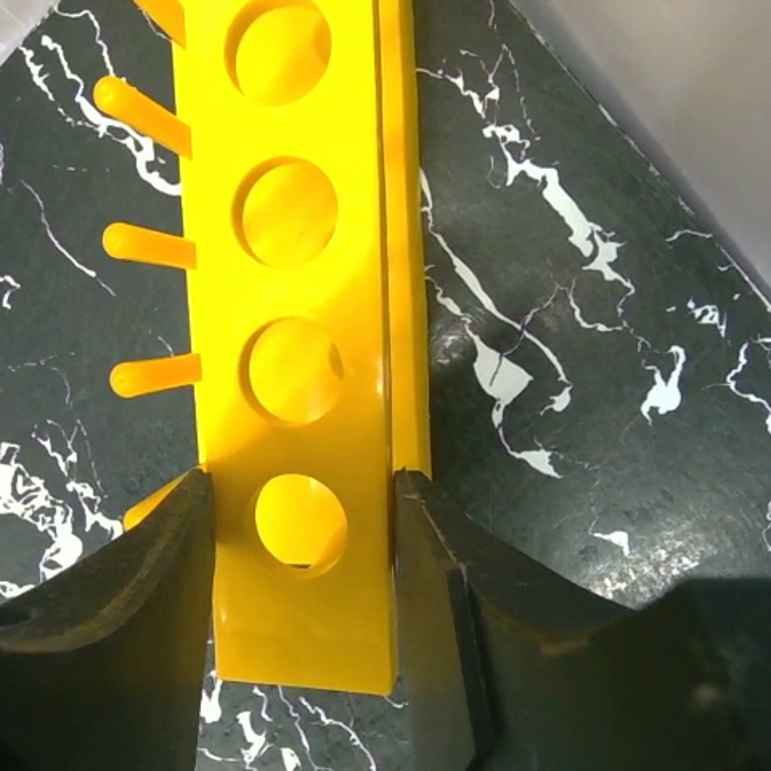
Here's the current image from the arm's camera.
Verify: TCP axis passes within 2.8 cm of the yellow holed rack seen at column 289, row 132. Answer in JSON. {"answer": false}
